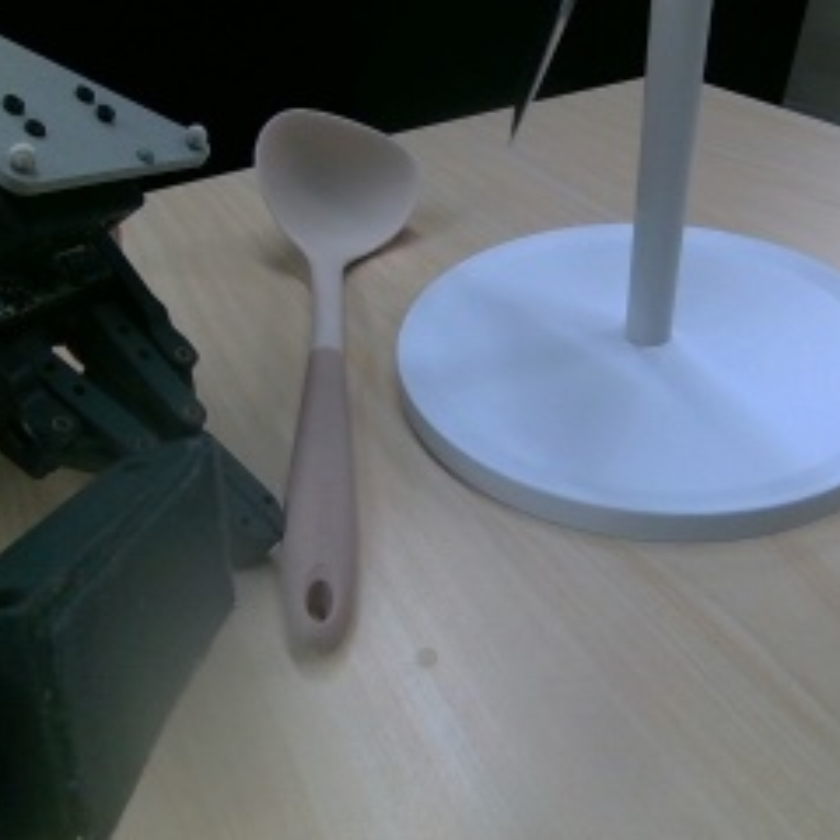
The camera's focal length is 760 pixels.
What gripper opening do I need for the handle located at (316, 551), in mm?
22 mm

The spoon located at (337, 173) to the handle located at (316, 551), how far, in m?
0.254 m

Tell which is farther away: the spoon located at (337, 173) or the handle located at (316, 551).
the spoon

